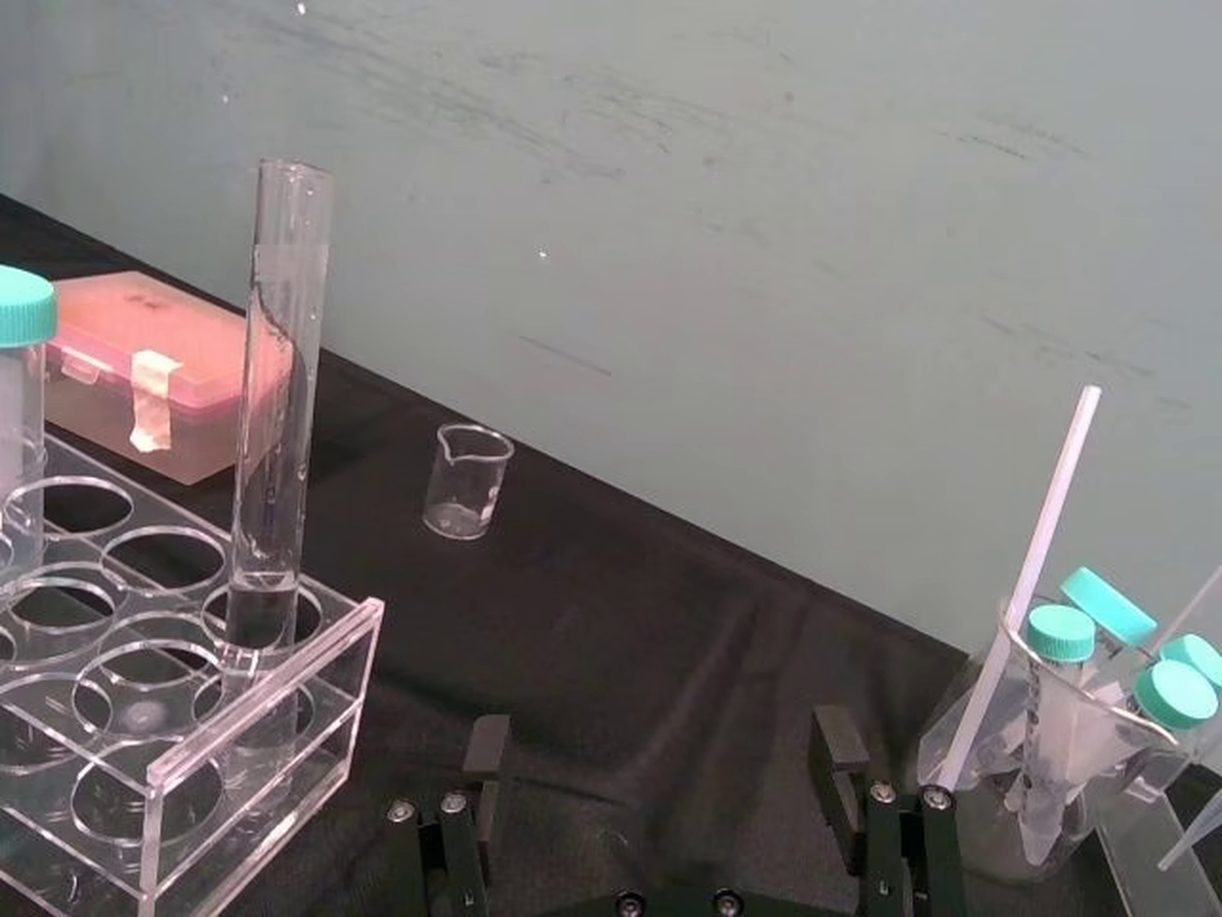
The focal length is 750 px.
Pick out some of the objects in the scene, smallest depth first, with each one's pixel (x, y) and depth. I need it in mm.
- clear glass test tube: [294, 199], 182 mm
- pink plastic box: [149, 371], 332 mm
- small glass beaker: [470, 463], 367 mm

